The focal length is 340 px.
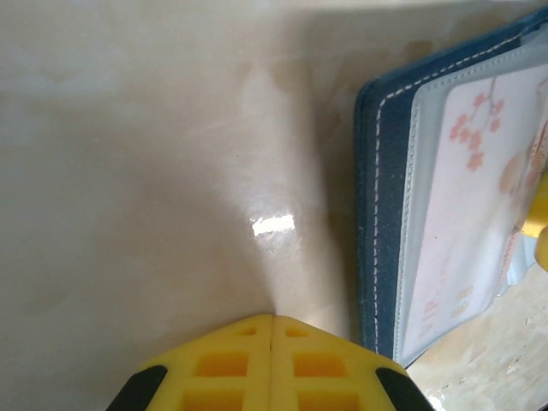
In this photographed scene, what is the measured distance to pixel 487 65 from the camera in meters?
0.075

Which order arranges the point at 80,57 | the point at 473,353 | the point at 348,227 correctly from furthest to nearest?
the point at 473,353 → the point at 348,227 → the point at 80,57

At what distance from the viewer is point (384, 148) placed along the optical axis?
65mm

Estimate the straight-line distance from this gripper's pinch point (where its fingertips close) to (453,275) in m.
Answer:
0.060

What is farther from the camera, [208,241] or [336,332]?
[336,332]

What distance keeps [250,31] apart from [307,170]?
3.2cm

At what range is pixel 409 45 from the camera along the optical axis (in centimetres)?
7.9

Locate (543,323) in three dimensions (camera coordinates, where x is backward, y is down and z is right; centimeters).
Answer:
(-21.2, 7.3, 17.5)

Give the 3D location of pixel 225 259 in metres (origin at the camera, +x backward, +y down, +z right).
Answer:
(-0.077, 0.012, -0.010)

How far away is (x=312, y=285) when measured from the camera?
3.72 inches

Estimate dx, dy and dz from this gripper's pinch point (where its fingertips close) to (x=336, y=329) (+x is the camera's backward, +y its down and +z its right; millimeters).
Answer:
(-14, 5, 21)

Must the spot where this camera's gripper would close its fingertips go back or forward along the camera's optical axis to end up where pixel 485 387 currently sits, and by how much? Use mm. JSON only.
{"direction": "forward", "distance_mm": 112}

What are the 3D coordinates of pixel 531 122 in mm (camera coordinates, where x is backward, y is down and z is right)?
(-93, -24, 73)

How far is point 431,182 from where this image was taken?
3.06 inches

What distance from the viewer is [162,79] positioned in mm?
57

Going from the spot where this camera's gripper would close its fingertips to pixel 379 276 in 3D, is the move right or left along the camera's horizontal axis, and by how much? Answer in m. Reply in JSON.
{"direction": "right", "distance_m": 0.026}

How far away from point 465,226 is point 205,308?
0.076 m

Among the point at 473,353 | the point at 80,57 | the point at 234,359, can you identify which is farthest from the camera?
the point at 473,353

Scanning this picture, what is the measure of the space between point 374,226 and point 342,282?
0.033 meters

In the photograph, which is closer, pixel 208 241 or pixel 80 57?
pixel 80 57

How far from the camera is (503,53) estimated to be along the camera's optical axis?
0.255 ft

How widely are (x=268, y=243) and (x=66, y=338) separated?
0.046 m

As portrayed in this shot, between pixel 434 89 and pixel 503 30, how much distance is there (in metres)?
0.034

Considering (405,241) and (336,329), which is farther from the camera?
(336,329)

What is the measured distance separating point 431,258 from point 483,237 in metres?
0.028

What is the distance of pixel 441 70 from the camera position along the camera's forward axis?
68 millimetres

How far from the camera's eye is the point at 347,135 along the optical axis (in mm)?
80
